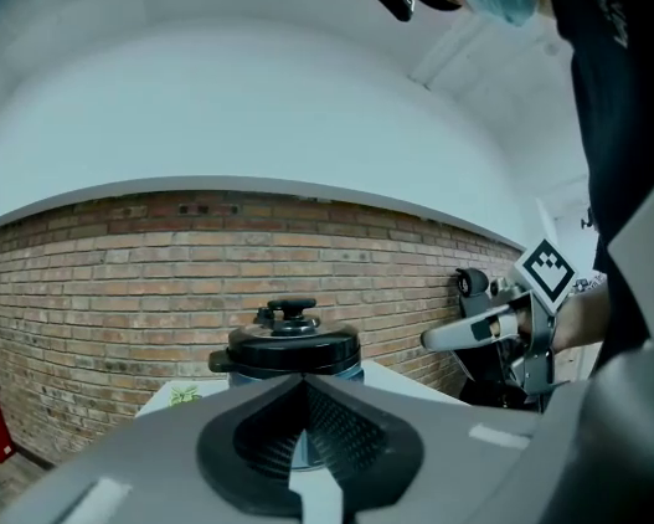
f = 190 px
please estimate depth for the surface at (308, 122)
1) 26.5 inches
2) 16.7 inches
1
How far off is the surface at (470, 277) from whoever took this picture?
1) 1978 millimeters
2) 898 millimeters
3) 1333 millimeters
2
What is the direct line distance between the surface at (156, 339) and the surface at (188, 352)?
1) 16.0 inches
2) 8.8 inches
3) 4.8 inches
3
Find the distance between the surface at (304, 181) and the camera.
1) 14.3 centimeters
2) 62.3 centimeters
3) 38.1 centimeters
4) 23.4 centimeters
2
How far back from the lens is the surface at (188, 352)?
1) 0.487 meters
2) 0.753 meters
1
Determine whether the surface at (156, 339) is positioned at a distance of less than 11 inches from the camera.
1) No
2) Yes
1
